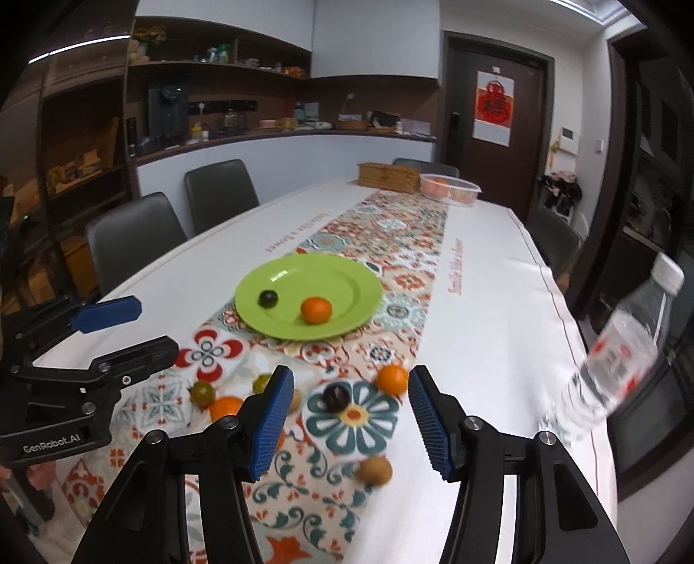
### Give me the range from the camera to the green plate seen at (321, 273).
The camera is 0.448 m from the green plate seen at (321, 273).

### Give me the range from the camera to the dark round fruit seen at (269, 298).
The camera is 0.363 m from the dark round fruit seen at (269, 298).

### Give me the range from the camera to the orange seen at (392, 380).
The camera is 0.259 m from the orange seen at (392, 380).

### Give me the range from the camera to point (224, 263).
The camera is 0.490 m from point (224, 263).

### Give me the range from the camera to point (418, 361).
The camera is 0.308 m from point (418, 361).

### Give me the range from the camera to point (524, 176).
The camera is 1.828 m from point (524, 176).

